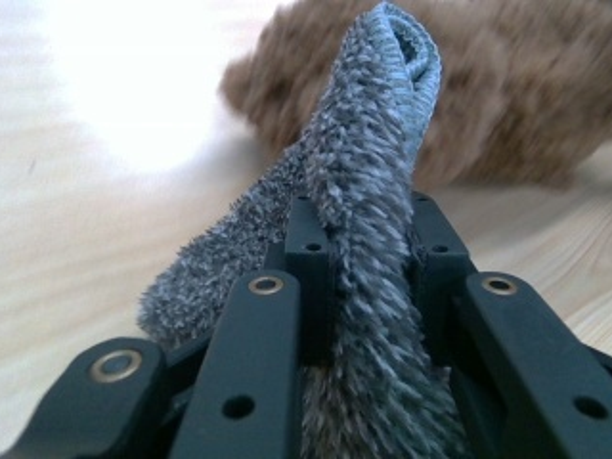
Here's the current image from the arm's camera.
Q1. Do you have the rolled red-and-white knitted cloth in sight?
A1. no

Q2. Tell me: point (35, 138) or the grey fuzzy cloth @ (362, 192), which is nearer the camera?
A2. the grey fuzzy cloth @ (362, 192)

